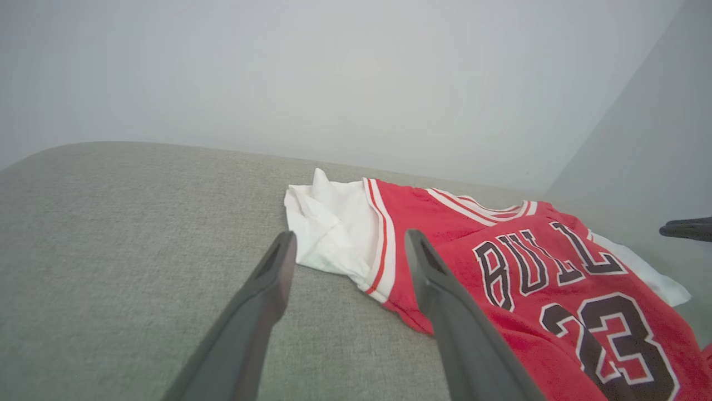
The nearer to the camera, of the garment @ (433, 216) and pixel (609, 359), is pixel (609, 359).
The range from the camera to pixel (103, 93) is 43.2 cm.
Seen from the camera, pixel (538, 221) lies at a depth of 27.1 cm.
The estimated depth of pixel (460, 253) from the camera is 22.4 cm.
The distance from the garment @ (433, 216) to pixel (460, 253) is 7.2 cm.
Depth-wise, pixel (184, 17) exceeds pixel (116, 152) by 9.1 cm.
